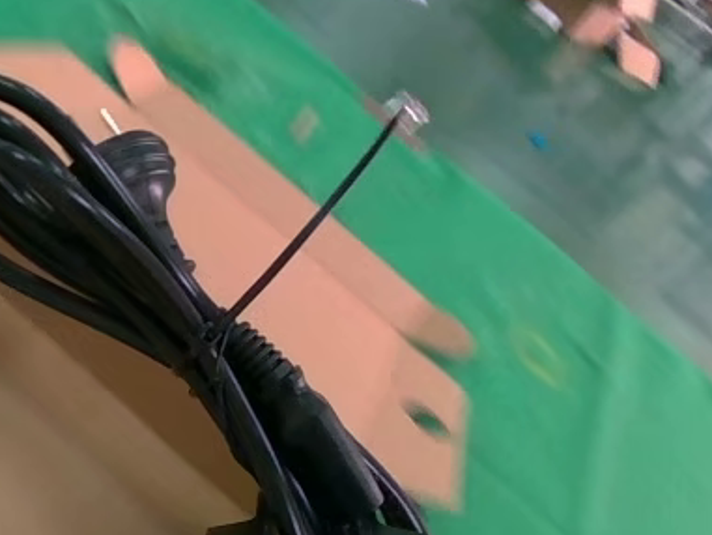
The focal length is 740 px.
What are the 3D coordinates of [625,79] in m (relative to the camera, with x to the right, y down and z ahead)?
(1.570, -1.108, 4.453)

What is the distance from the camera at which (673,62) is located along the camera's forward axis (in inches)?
208.08

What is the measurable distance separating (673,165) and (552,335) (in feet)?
12.549

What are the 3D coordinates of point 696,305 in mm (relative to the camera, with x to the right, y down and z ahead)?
(1335, 149, 3052)

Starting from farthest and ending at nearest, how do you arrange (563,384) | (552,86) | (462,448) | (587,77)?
(587,77)
(552,86)
(563,384)
(462,448)

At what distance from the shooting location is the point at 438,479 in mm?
340

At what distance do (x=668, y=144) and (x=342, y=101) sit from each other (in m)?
3.988

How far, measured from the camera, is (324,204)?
496mm

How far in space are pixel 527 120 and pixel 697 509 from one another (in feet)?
9.565

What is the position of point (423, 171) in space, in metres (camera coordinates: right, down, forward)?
(0.055, -0.081, 0.625)

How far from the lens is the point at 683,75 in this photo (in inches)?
203.96

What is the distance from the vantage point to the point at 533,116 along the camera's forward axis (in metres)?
3.354

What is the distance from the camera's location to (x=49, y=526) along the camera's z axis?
27.0cm

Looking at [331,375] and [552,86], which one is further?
[552,86]

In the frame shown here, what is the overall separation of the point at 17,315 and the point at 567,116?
11.580 feet

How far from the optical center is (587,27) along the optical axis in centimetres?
397.3

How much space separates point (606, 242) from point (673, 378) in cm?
243.1

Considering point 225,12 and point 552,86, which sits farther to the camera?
point 552,86

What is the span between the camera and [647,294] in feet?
9.383

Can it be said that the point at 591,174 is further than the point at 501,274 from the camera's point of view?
Yes

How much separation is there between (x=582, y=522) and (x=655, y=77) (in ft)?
15.263

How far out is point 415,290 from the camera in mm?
506

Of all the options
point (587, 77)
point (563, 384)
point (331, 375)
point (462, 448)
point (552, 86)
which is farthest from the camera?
point (587, 77)
